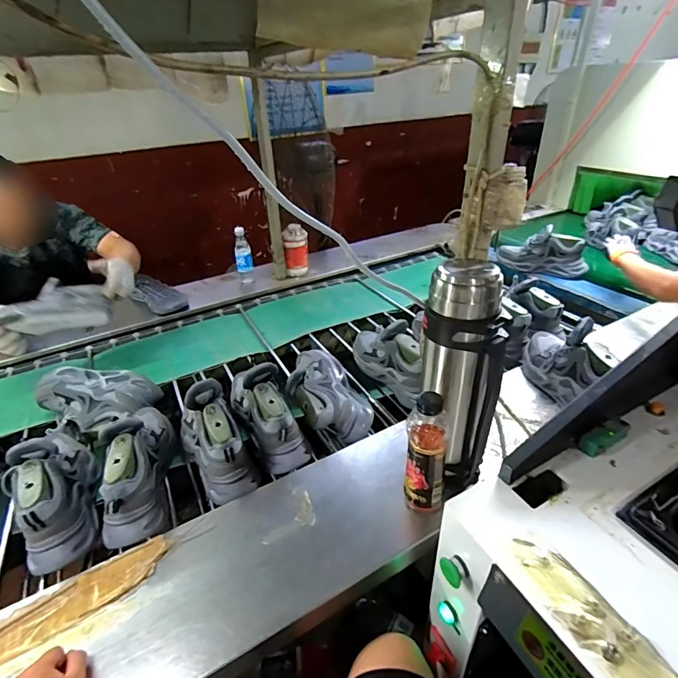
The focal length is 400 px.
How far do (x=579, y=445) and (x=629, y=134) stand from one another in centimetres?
181.9

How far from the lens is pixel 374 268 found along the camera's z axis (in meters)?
1.66

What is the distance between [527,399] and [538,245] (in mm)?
795

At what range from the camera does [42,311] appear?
1022 mm

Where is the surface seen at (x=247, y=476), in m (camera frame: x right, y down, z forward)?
(-0.172, 0.260, 0.758)

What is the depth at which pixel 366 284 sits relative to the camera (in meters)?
1.60

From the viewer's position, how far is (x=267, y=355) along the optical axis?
3.907 feet

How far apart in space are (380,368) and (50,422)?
811 mm

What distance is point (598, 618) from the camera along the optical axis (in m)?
0.42

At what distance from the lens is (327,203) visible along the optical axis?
166.2 centimetres

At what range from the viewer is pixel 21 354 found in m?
1.07

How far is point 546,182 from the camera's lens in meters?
2.11

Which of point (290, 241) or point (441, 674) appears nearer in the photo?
point (441, 674)

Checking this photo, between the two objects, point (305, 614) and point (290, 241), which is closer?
point (305, 614)

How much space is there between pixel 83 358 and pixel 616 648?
4.340ft

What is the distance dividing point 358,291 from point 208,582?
1.14 metres

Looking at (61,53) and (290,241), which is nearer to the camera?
(61,53)

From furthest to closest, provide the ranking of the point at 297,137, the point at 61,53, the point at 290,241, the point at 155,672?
the point at 297,137 > the point at 290,241 > the point at 61,53 > the point at 155,672

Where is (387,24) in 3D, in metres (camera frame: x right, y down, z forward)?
(0.052, -0.337, 0.430)

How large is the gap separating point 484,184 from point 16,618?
0.93 meters

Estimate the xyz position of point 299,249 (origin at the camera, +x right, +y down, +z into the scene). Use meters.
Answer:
(-0.147, -0.336, 1.510)

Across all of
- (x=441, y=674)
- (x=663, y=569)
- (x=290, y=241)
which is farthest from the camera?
(x=290, y=241)

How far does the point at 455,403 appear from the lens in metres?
0.67
